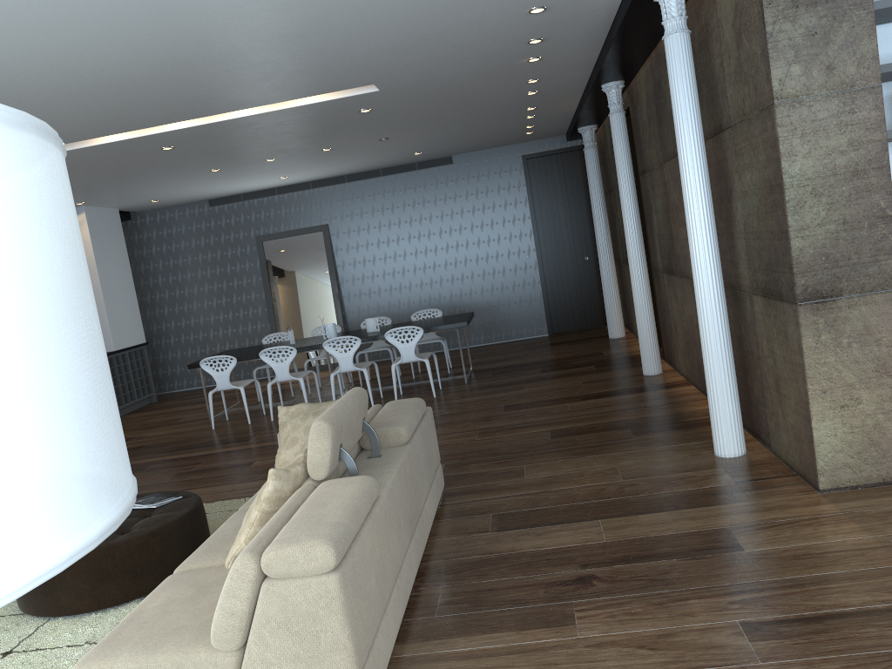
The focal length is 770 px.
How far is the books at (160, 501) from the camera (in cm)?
463.3
